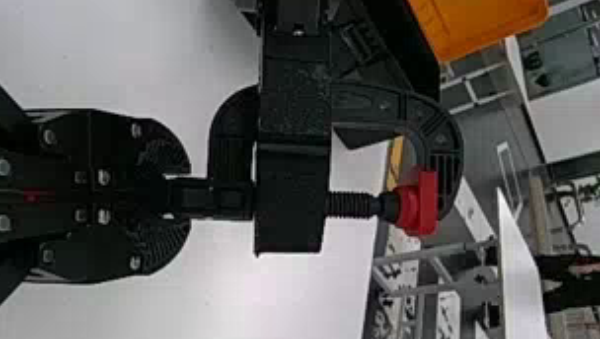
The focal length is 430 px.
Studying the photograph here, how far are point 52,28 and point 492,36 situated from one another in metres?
0.61

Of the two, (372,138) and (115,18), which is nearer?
(115,18)

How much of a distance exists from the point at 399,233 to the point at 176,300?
2.37 meters

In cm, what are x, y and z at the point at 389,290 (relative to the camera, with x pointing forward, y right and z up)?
(211.8, 45.4, -61.5)

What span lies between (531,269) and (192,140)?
1754 mm

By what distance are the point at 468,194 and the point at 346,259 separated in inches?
151.05

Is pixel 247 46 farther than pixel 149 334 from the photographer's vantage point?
Yes

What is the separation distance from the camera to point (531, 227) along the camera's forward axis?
6.79 m

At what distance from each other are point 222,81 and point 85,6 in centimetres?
15.5

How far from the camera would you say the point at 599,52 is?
755.8 cm

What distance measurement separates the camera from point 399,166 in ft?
9.51

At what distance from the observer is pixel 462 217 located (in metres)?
3.72

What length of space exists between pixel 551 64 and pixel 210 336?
9.06 metres

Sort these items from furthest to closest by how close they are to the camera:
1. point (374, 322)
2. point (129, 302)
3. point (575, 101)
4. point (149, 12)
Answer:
point (575, 101) > point (374, 322) > point (149, 12) > point (129, 302)

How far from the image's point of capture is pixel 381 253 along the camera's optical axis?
2341 mm

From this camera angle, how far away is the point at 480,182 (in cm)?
465.3

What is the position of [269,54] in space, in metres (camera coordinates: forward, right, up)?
(0.237, -0.016, 0.062)

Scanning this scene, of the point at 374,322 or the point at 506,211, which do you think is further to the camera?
the point at 374,322

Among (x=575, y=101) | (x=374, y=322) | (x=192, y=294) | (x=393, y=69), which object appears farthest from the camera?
(x=575, y=101)

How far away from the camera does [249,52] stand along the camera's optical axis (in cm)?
55.6

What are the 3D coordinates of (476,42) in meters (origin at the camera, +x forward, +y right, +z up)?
(0.700, 0.291, 0.209)

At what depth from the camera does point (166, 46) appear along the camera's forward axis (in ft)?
1.46

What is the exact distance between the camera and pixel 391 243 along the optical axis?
248.6 centimetres
